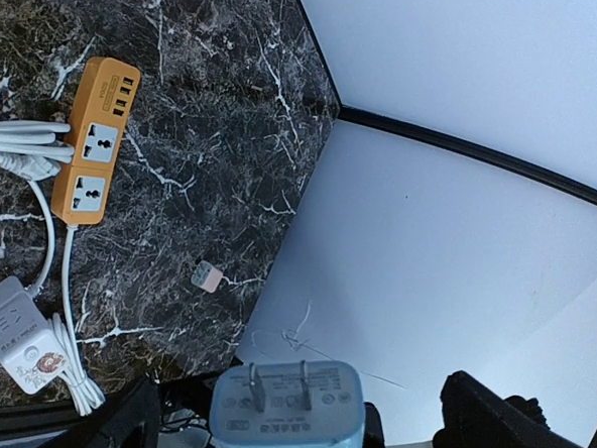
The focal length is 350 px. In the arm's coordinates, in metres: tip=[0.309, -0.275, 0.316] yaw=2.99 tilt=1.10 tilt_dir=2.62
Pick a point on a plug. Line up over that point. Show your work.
Plug: pixel (286, 411)
Where the gripper would land: left of the picture
Gap right in the picture ≈ -0.008 m, after correcting for the viewing angle (in raw pixels, the point is right of the landing spot)
Gap up in the picture ≈ 0.010 m
Picture right, in the arm's axes = (cos(yaw), sin(yaw)) = (cos(2.99), sin(2.99)) = (-0.989, 0.151)
Picture up, in the arm's axes = (-sin(yaw), cos(yaw)) = (-0.151, -0.989)
Move = gap right × picture right + gap up × picture up = -0.008 × (-0.989, 0.151) + 0.010 × (-0.151, -0.989) = (0.006, -0.011) m
Goal = tip + move = (0.309, -0.275) + (0.006, -0.011) = (0.315, -0.286) m
Distance to move = √(0.006² + (-0.011)²) = 0.013 m
Lined up already (within 0.02 m)? 0.013 < 0.02, so yes
